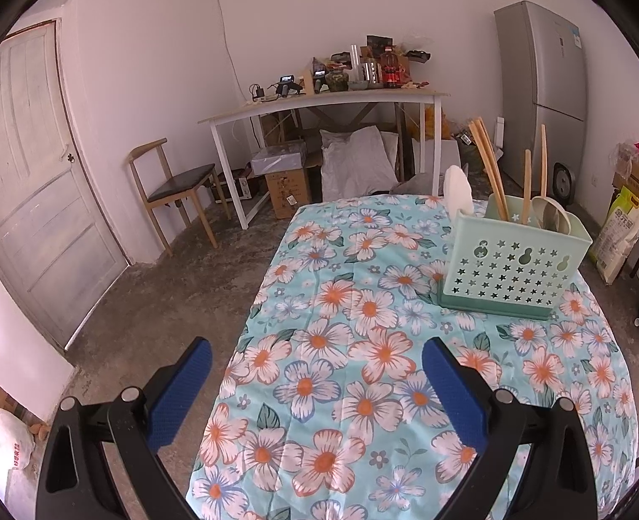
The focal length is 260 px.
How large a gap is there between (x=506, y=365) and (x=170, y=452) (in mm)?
893

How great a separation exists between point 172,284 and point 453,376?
4.547 ft

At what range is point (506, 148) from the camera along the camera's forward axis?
165.5 centimetres

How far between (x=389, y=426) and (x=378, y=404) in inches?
1.01

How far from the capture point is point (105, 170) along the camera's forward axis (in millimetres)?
1036

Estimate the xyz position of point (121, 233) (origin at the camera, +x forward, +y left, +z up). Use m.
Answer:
(1.279, 1.249, 0.182)

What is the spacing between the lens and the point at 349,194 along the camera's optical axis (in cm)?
162.3

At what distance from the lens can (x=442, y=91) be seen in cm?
166.1

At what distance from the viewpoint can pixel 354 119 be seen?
1.773 meters

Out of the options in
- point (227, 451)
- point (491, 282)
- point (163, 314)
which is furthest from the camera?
point (163, 314)

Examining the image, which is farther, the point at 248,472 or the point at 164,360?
the point at 164,360

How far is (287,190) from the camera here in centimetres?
145.2

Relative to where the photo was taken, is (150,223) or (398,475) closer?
(398,475)

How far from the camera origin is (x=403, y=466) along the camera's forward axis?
165mm

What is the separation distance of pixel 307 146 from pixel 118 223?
1.322 m

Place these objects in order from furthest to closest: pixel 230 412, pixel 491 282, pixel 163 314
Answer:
pixel 163 314, pixel 491 282, pixel 230 412

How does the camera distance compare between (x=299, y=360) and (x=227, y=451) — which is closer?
(x=227, y=451)

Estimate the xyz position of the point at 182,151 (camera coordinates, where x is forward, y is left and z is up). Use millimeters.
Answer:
(1564, 979, 791)

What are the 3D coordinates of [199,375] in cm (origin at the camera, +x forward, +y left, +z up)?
(8.3, 4.5, -4.3)

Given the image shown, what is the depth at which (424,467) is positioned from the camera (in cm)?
16.0

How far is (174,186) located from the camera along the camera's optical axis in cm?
126.5

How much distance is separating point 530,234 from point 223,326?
990 millimetres

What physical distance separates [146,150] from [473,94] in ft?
8.194
